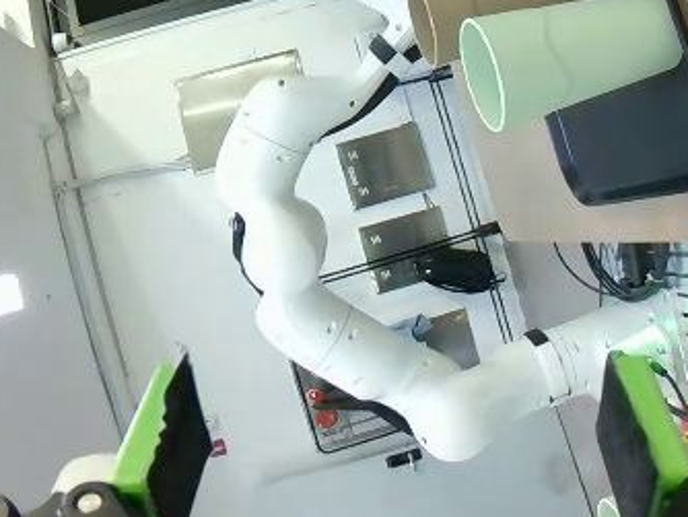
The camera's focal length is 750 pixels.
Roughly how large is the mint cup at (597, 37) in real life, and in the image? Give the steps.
Actual size ≈ 16.6 cm
Edge pixels: (468, 81), (669, 13)
Size in pixels = √((669 − 468)² + (81 − 13)²) = 212 px
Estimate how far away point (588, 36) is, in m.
0.52
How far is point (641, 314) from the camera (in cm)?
101.7
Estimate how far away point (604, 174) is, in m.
0.76
